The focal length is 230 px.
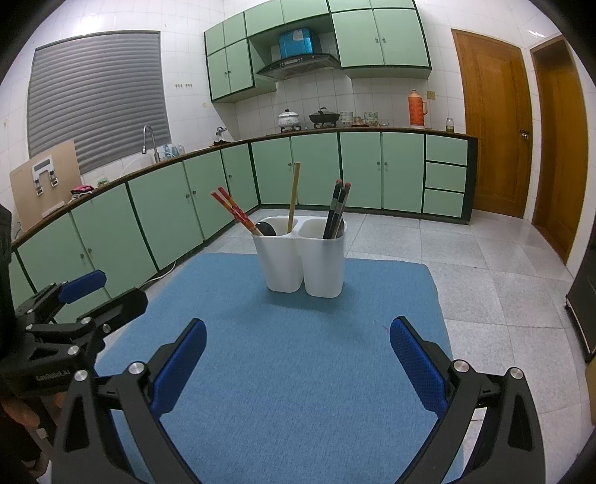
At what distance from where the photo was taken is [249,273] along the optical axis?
19.01 inches

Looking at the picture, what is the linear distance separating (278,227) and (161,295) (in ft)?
1.018

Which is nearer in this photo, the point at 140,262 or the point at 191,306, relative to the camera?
the point at 191,306

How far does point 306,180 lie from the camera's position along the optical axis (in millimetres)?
2092

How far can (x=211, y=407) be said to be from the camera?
0.737 feet

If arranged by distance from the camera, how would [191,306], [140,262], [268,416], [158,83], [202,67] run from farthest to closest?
[202,67]
[158,83]
[140,262]
[191,306]
[268,416]

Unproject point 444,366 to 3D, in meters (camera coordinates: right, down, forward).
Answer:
(0.051, 0.040, 0.061)

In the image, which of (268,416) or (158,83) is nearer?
(268,416)

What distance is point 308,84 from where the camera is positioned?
2.009 m

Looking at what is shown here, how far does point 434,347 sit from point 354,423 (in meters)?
0.196

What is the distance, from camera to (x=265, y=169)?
7.275 feet

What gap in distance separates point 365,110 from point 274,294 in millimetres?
2279

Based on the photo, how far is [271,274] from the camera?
39.5 cm

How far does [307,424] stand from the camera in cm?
20.3

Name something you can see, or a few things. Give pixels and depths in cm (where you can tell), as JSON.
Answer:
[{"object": "long pale wooden stick", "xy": [293, 197]}, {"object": "dark spoon bowl", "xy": [266, 228], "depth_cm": 39.2}, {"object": "blue mat", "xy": [283, 357], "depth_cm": 29.0}, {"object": "white two-compartment utensil holder", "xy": [304, 257], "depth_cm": 35.5}]

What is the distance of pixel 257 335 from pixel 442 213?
1.920 m

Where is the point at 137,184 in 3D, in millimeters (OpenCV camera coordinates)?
(-1047, -447, 1171)

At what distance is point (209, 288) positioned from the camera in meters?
0.451
